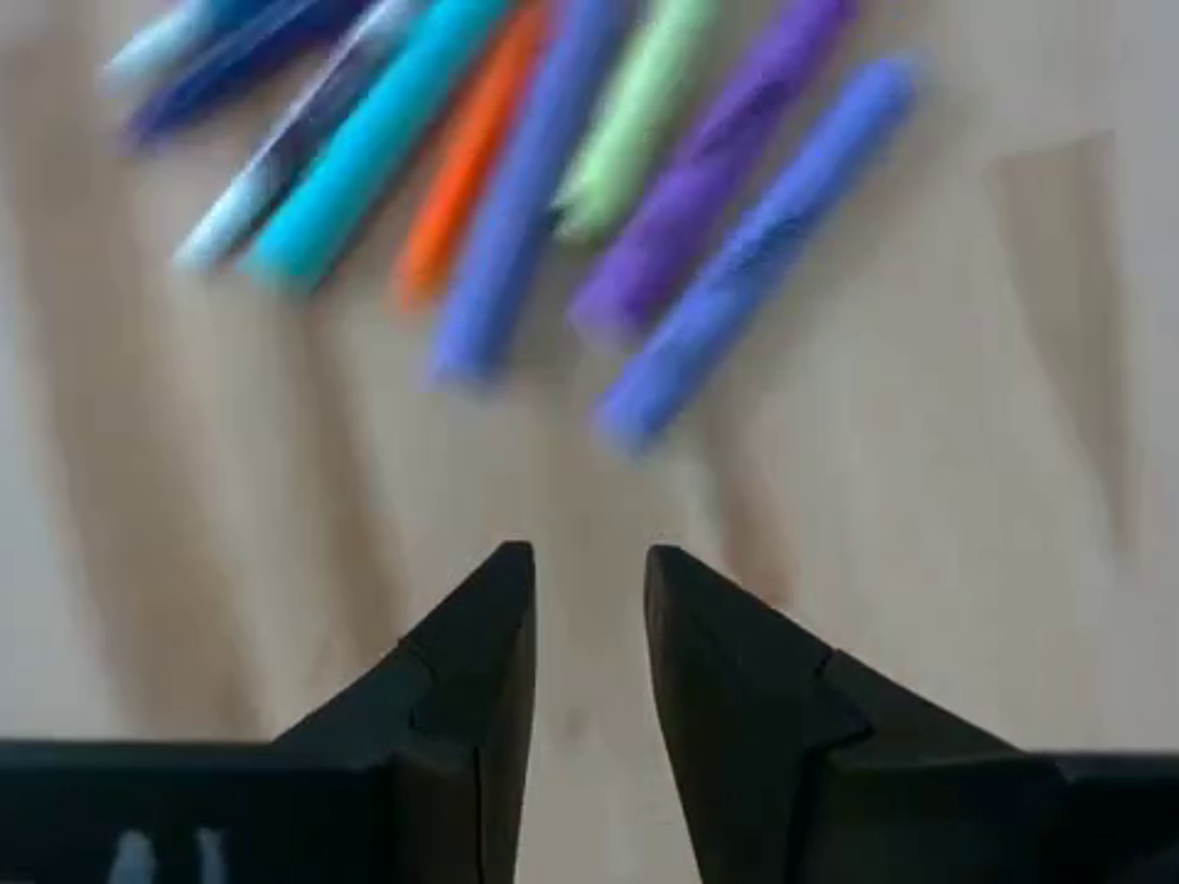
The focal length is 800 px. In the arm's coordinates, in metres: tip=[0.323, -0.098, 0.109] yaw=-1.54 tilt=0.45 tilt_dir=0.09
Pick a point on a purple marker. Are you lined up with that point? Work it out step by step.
Purple marker: at (637, 273)
Going straight down, the gripper lands at: (582, 557)
Error right in the image ≈ 0.014 m
Error up in the image ≈ 0.072 m
Image right, in the arm's axes = (cos(yaw), sin(yaw)) = (cos(-1.54), sin(-1.54)) = (0.031, -1.000)
Image up, in the arm's axes = (-sin(yaw), cos(yaw)) = (1.000, 0.031)
Move = error right × image right + error up × image up = 0.014 × (0.031, -1.000) + 0.072 × (1.000, 0.031) = (0.072, -0.012) m
Goal = tip + move = (0.323, -0.098) + (0.072, -0.012) = (0.395, -0.110) m
Length of the move = √(0.072² + (-0.012)²) = 0.073 m
Lined up (within 0.02 m)? 0.073 ≥ 0.02, so no
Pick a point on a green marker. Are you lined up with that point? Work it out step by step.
Green marker: at (642, 99)
Going straight down, the gripper lands at: (582, 557)
Error right in the image ≈ 0.016 m
Error up in the image ≈ 0.116 m
Image right, in the arm's axes = (cos(yaw), sin(yaw)) = (cos(-1.54), sin(-1.54)) = (0.031, -1.000)
Image up, in the arm's axes = (-sin(yaw), cos(yaw)) = (1.000, 0.031)
Move = error right × image right + error up × image up = 0.016 × (0.031, -1.000) + 0.116 × (1.000, 0.031) = (0.116, -0.012) m
Goal = tip + move = (0.323, -0.098) + (0.116, -0.012) = (0.439, -0.110) m
Length of the move = √(0.116² + (-0.012)²) = 0.117 m
Lined up (within 0.02 m)? 0.117 ≥ 0.02, so no
